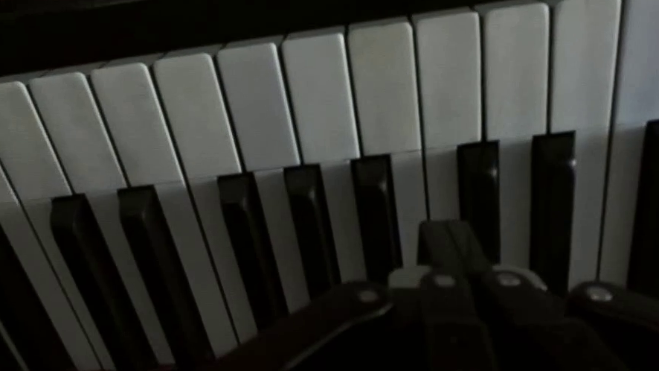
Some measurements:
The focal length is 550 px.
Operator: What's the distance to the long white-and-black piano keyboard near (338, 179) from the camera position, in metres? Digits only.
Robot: 0.214
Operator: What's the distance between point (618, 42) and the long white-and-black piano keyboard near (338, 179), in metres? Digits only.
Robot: 0.110
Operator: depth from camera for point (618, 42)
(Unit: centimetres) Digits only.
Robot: 18.6
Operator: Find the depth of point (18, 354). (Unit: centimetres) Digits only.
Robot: 26.5
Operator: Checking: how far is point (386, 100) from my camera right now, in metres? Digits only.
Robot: 0.199
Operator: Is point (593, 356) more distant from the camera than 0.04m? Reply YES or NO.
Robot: YES.
